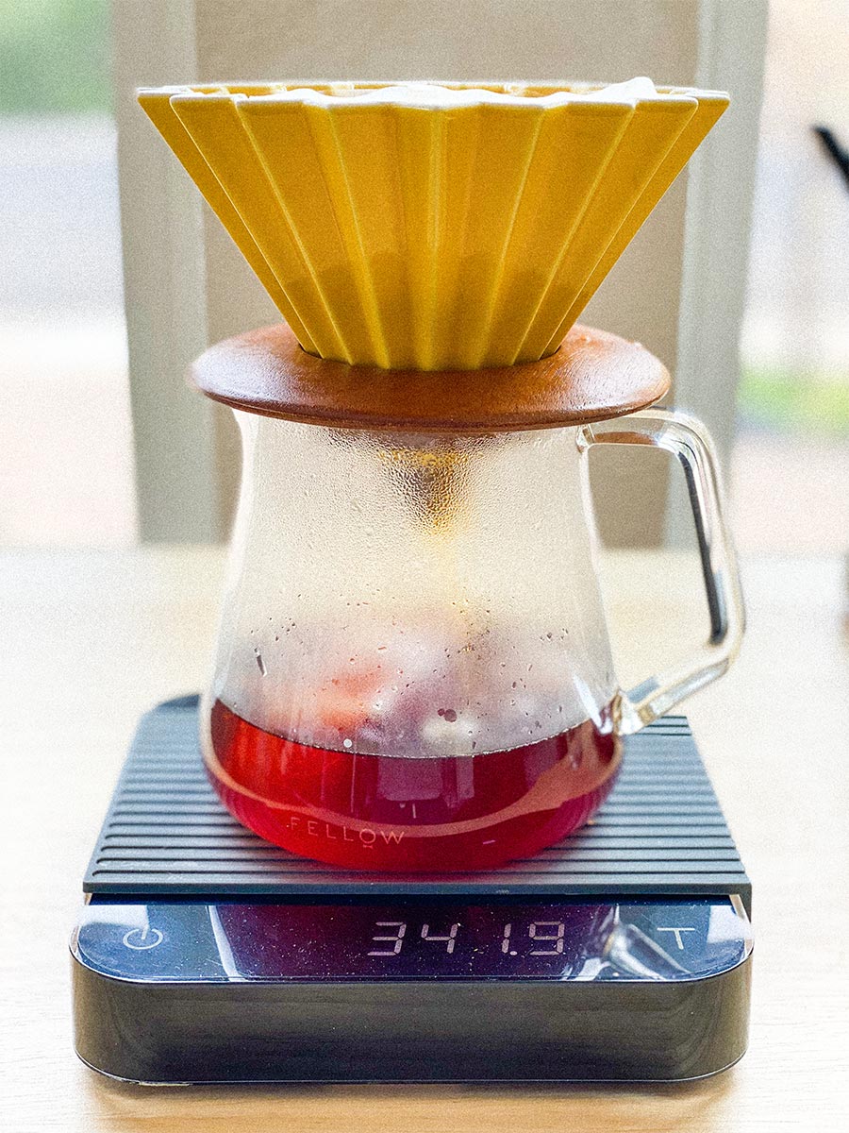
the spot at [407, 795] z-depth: 386 millimeters.
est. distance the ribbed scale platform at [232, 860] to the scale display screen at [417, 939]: 44 millimeters.
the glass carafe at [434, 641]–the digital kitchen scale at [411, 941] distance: 60 millimeters.
